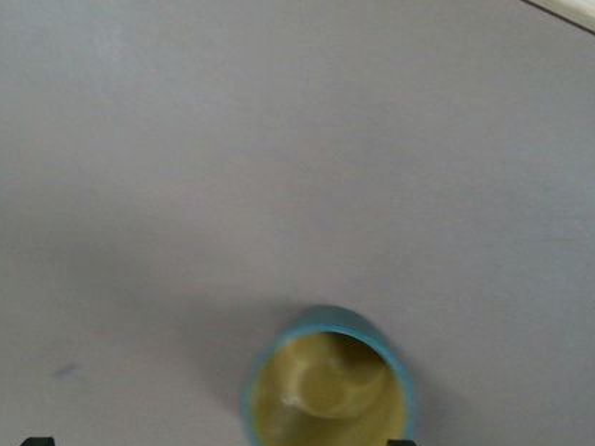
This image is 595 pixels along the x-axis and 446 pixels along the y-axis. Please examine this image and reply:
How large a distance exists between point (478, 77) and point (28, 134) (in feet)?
0.994

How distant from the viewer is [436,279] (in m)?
0.356

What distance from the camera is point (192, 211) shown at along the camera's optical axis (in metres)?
0.373

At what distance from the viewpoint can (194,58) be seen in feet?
1.231

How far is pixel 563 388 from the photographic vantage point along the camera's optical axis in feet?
1.140

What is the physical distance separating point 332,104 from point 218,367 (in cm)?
18.8

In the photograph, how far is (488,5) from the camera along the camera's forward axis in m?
0.358

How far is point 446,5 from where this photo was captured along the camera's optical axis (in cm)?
36.0

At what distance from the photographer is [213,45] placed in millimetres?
374

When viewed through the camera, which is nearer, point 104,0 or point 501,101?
point 501,101

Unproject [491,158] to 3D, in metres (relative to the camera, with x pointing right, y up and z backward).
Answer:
(0.118, 0.039, -0.355)

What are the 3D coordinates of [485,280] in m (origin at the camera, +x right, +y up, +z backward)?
(0.116, -0.036, -0.354)

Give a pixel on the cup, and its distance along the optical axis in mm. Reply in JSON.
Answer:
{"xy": [327, 400], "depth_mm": 355}

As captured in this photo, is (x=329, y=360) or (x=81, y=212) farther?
(x=81, y=212)

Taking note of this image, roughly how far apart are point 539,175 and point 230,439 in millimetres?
259

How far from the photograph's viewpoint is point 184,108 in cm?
37.5

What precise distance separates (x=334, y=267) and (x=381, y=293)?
34mm
